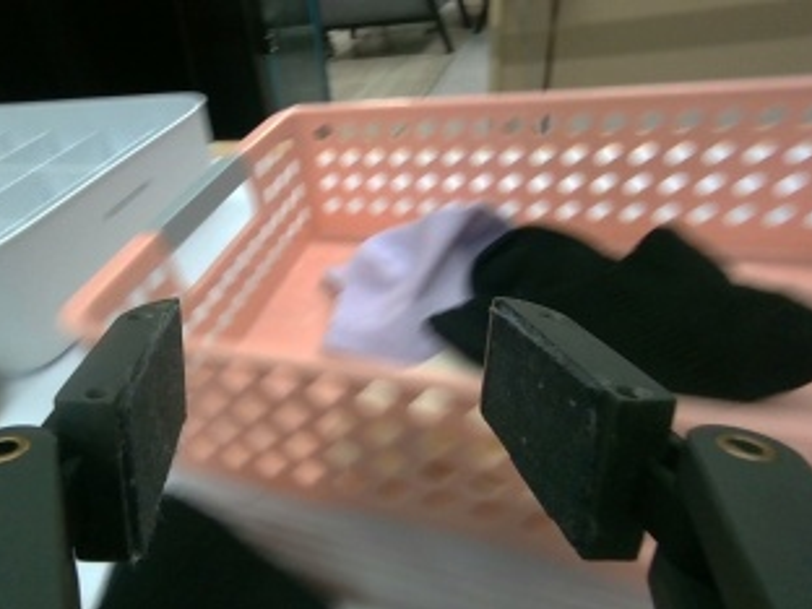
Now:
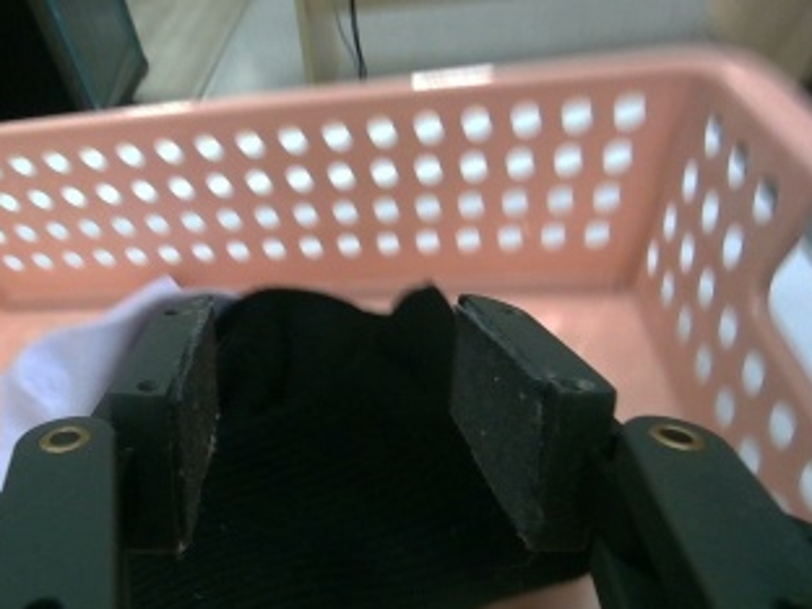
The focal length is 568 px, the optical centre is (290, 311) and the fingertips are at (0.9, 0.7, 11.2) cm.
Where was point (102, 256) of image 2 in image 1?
[401, 205]
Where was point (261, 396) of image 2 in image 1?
[539, 282]
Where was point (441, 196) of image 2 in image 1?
[688, 175]
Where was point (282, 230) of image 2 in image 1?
[550, 195]
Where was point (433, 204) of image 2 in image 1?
[679, 181]
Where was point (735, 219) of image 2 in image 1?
out of view
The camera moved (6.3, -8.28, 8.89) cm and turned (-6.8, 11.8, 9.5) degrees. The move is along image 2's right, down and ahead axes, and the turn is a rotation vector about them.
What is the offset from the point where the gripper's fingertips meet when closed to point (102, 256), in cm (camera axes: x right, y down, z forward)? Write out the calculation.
In image 1: (401, 205)
Lens distortion: small
Corrected for the turn = (401, 205) rotated by (6.8, -11.8, -9.5) degrees = (260, 128)
Shift in x = 260 − 102 = 158 px
Pixels from centre = 260 − 290 = -30 px
Depth = (focal length × move right − pixels from centre × move ahead) / shift = (568 × 6.3 − (-30) × 8.89) / 158 = (3578.4 − (-266.7)) / 158 = 3845.1 / 158 = 24.3 cm
Right of the camera = (x − centre x) × depth / focal length = (102 − 290) × 24.3 / 568 = -8.0 cm
Down from the camera = (y − centre y) × depth / focal length = (256 − 311) × 24.3 / 568 = -2.4 cm
Offset = (right, down, depth) − fingertips = (-8.0, -2.4, 24.3) − (0.9, 0.7, 11.2) = (-8.9, -3.1, 13.1) cm
Is that point where the fingertips would close? no
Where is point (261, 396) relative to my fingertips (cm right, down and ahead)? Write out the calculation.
In image 1: (539, 282)
Lens distortion: small
Corrected for the turn = (539, 282) rotated by (6.8, -11.8, -9.5) degrees = (400, 188)
Shift in y = 188 − 396 = -208 px
Pixels from centre = 188 − 311 = -123 px
Depth = (focal length × move down − pixels from centre × move ahead) / shift = (568 × (-8.28) − (-123) × 8.89) / (-208) = (-4703.04 − (-1093.47)) / (-208) = -3609.57 / (-208) = 17.4 cm
Right of the camera = (x − centre x) × depth / focal length = (261 − 290) × 17.4 / 568 = -0.9 cm
Down from the camera = (y − centre y) × depth / focal length = (396 − 311) × 17.4 / 568 = 2.6 cm
Offset = (right, down, depth) − fingertips = (-0.9, 2.6, 17.4) − (0.9, 0.7, 11.2) = (-1.8, 1.9, 6.2) cm
Is that point where the fingertips would close? no
